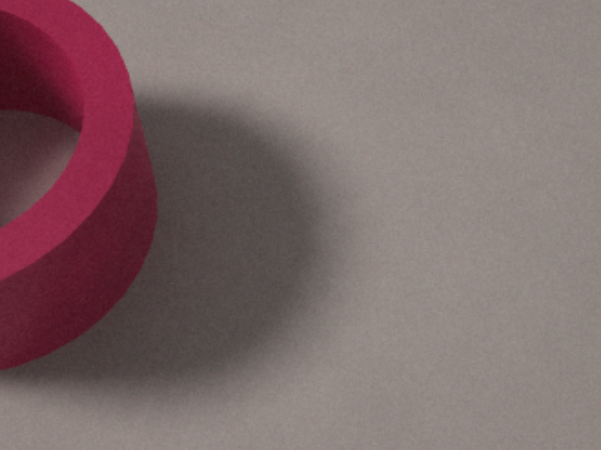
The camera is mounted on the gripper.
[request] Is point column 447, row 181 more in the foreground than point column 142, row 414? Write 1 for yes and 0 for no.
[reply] 0
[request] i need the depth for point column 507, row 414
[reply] 22.4 cm.
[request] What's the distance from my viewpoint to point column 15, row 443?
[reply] 21.8 cm.
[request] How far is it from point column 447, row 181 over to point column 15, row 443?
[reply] 14.7 cm.
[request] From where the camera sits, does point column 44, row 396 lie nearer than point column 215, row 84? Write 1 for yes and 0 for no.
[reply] 1
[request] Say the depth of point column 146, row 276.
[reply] 24.2 cm.
